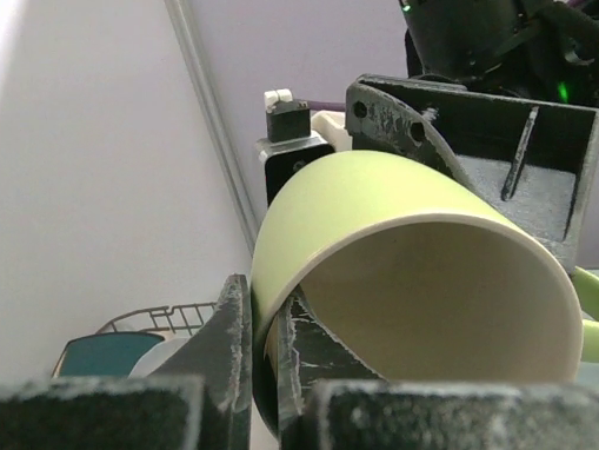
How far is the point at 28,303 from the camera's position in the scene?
0.657 metres

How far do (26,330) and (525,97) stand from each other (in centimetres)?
64.6

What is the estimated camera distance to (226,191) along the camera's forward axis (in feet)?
3.312

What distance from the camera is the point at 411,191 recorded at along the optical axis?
12.3cm

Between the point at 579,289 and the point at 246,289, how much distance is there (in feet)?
0.368

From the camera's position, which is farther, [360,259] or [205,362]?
[360,259]

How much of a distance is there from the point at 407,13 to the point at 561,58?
0.284 ft

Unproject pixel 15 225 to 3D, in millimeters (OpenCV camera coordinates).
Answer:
(-375, 1, 649)

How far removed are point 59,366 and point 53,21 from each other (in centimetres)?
48.7

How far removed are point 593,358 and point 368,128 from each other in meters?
0.124

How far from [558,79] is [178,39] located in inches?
30.85

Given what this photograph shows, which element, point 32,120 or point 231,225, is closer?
point 32,120

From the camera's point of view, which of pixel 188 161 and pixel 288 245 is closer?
pixel 288 245

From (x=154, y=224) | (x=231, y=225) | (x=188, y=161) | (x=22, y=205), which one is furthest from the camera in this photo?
(x=231, y=225)

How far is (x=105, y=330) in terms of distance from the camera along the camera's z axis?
74.8cm

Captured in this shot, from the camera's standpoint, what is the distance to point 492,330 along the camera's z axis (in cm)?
15.3

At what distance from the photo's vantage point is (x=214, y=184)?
0.983 m

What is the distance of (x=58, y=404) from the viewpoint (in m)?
0.033

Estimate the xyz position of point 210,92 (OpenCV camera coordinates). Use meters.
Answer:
(-0.172, -0.253, 0.961)

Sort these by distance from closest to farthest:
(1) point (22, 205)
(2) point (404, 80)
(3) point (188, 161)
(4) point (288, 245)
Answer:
(4) point (288, 245)
(2) point (404, 80)
(1) point (22, 205)
(3) point (188, 161)

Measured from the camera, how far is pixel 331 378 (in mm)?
77

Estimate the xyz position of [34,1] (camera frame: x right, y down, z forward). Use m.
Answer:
(-0.374, -0.315, 0.693)

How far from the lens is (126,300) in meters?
0.791
